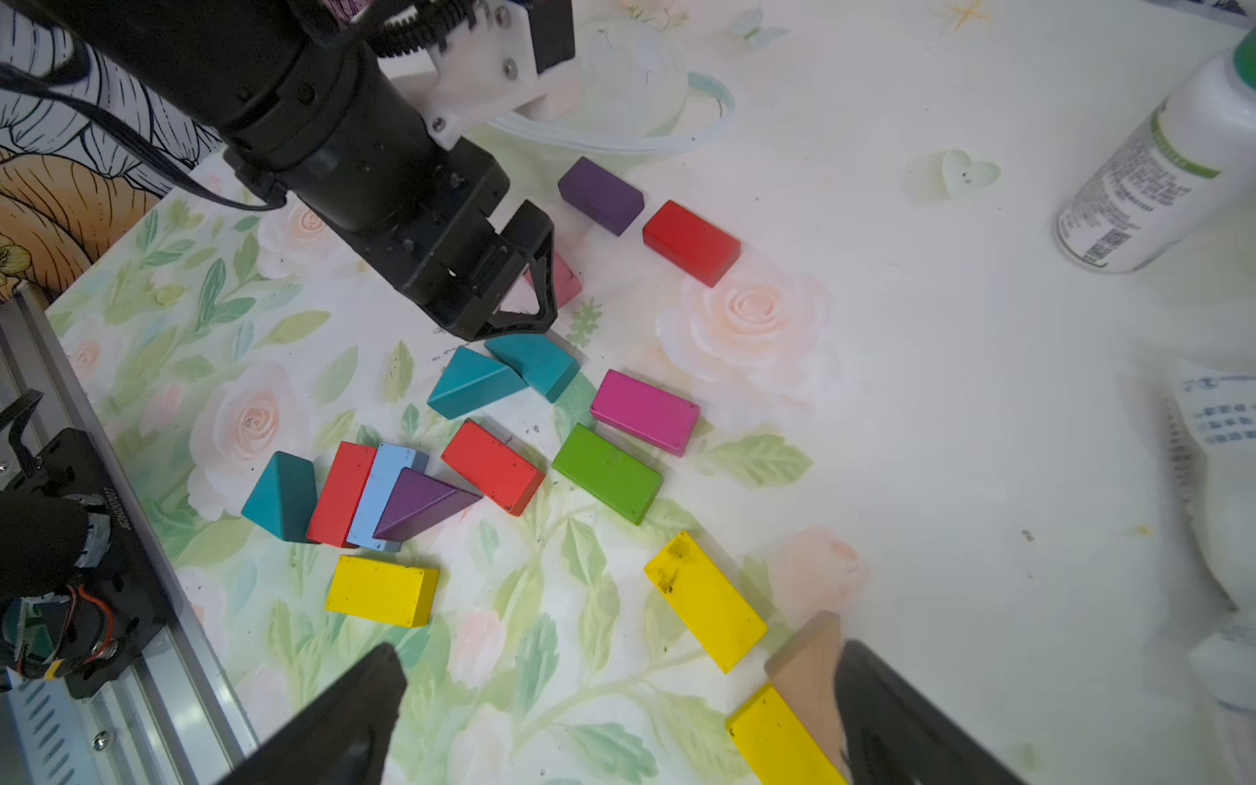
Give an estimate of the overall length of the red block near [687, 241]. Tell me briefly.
Approximately 61 mm.
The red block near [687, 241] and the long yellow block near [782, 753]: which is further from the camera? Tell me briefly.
The more distant is the red block.
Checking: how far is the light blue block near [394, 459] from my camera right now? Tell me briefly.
279 mm or so.
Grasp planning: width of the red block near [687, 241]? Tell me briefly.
It's about 33 mm across.
